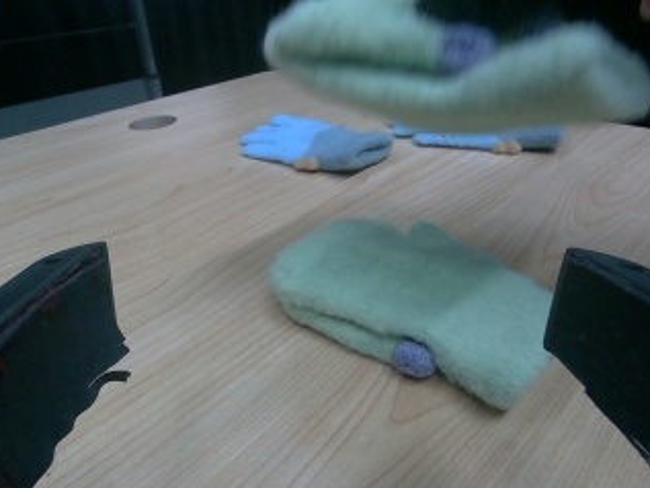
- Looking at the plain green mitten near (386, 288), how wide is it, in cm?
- 10.4 cm
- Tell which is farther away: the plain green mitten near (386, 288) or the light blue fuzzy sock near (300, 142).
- the light blue fuzzy sock
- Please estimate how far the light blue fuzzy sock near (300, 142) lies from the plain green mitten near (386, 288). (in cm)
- 20.4 cm
